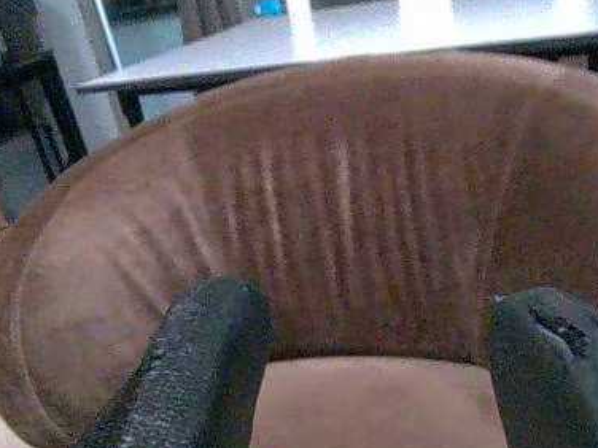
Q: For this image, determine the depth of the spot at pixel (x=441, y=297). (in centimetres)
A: Around 79.0 centimetres.
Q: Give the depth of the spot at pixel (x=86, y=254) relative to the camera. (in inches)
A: Maybe 31.8 inches.
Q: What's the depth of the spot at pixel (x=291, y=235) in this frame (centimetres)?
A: Somewhere near 84.9 centimetres.
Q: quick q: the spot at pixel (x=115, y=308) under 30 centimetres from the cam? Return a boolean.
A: False
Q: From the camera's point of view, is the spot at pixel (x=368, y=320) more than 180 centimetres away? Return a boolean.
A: False
